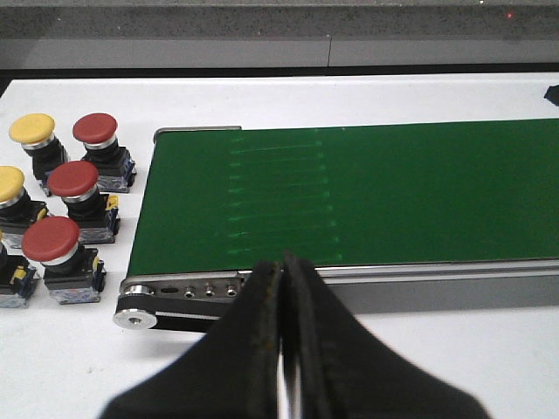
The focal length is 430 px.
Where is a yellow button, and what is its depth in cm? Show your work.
Location: (31, 128)
Opposite edges: (10, 128), (53, 128)
Apparent size = 53 - 10 = 43 px
Physical size ~ 3.7 cm
Depth = focal length * physical size / apparent size = 430 * 3.7 / 43 = 37.0 cm
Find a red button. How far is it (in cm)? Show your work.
Location: (51, 237)
Opposite edges: (23, 239), (78, 239)
Apparent size = 78 - 23 = 55 px
Physical size ~ 3.8 cm
Depth = focal length * physical size / apparent size = 430 * 3.8 / 55 = 29.7 cm
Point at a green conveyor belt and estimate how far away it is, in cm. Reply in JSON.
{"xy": [455, 191], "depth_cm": 34.1}
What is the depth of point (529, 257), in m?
0.301
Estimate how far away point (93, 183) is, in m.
0.345
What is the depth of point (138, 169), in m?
0.455
